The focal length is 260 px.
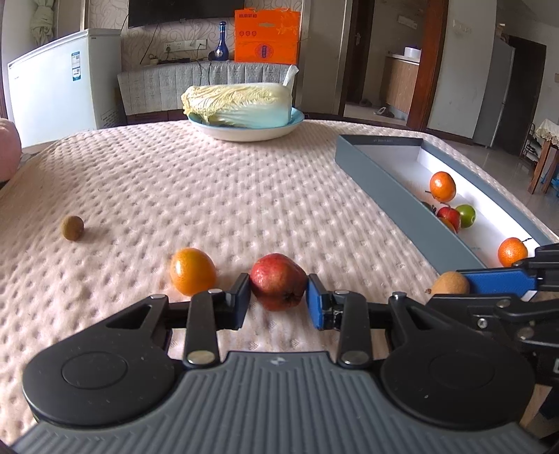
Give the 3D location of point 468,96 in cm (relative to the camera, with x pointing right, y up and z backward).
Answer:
(211.8, 137.1, -208.8)

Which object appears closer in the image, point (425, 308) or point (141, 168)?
point (425, 308)

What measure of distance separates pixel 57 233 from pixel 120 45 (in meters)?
2.097

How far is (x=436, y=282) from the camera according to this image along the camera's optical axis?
0.130 metres

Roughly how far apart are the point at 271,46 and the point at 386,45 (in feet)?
7.868

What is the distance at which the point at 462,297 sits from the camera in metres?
0.105

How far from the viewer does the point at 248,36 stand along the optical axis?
4.474 feet

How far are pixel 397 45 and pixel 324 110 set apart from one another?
201.3 cm

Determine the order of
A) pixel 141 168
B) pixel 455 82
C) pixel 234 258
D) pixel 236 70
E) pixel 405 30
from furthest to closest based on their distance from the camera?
pixel 405 30, pixel 455 82, pixel 236 70, pixel 141 168, pixel 234 258

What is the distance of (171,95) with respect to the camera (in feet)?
5.008

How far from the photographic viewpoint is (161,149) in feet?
1.196

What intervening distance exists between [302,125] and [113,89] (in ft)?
5.855

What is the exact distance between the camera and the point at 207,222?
236mm

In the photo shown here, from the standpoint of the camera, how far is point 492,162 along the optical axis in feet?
7.006

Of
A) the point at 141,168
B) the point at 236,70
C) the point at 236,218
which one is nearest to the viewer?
the point at 236,218

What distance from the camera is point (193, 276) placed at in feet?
0.518

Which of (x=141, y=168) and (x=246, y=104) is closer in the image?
(x=141, y=168)

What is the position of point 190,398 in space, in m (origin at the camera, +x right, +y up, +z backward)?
(-0.018, -0.038, -0.043)

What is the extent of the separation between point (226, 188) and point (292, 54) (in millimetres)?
1562

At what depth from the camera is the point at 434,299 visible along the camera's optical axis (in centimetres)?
11.9

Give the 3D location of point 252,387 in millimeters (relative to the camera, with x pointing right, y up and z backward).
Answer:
(-6, -36, -47)

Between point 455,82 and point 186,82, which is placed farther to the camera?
point 455,82

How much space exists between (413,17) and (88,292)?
420.1cm
